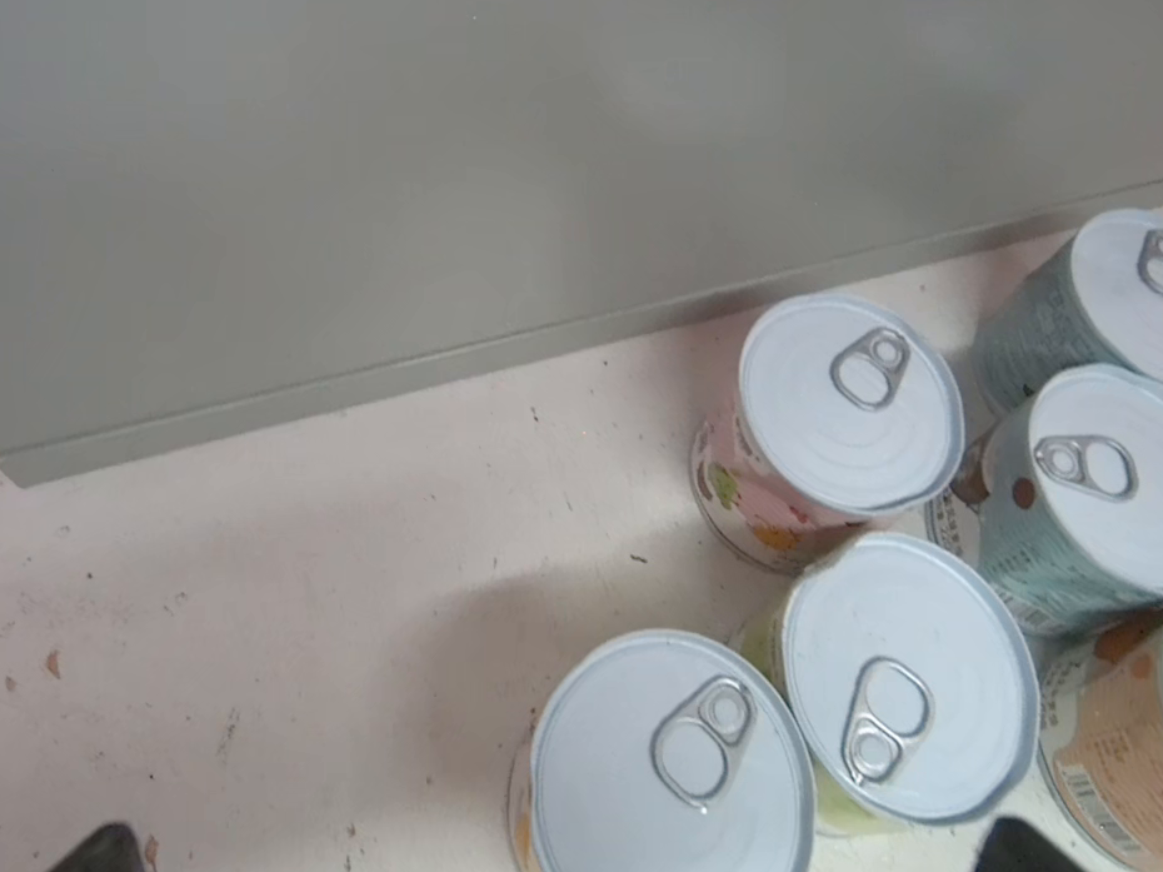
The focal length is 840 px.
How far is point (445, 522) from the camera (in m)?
0.298
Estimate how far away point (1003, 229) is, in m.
0.378
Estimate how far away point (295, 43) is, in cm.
17.8
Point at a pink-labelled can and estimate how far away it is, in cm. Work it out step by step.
Location: (834, 434)
Edges: (767, 566), (895, 316)
Size in the image = √((895 - 767)² + (566 - 316)²) = 281 px
Real size ≈ 9.1 cm
Depth = focal length × real size / size in the image = 840 × 9.1 / 281 = 27.2 cm
